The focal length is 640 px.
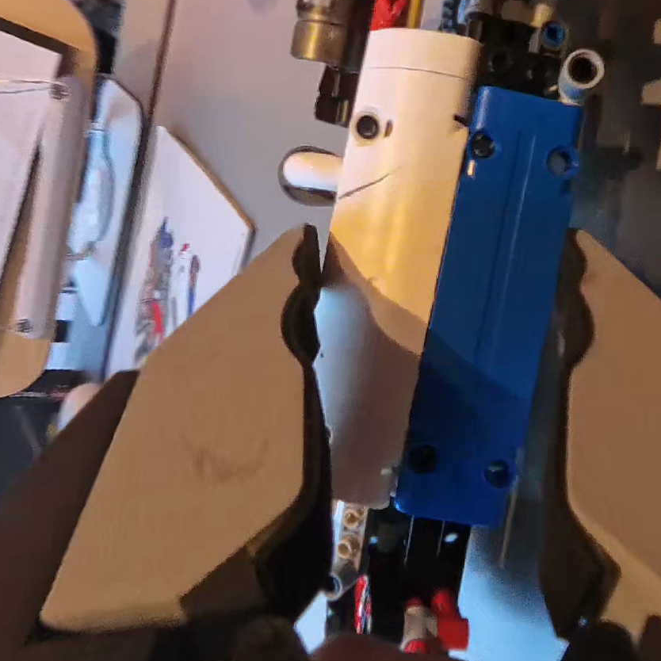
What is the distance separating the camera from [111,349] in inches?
24.45

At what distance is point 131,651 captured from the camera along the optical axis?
0.065m

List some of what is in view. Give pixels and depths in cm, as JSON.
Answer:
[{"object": "lego model", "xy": [461, 273], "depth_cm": 12.6}]

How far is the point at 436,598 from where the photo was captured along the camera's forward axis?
0.151m

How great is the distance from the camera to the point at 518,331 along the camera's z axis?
12.6 cm

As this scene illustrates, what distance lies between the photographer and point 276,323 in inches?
4.08
